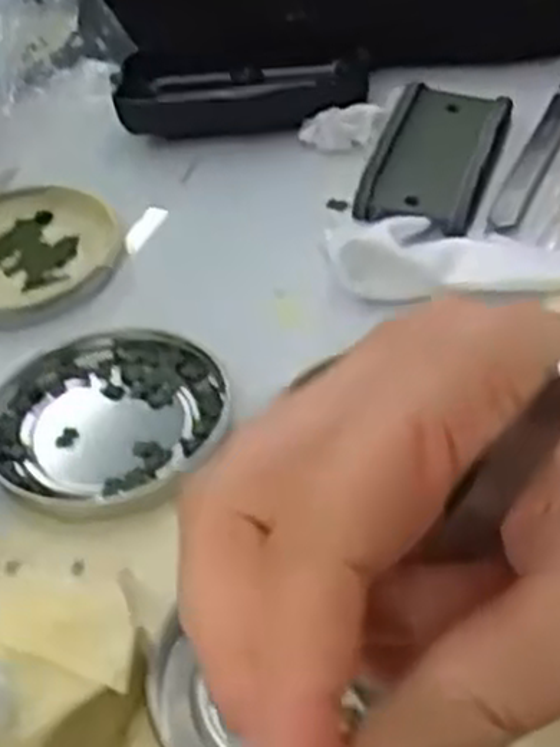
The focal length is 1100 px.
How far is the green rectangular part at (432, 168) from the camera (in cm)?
44.3
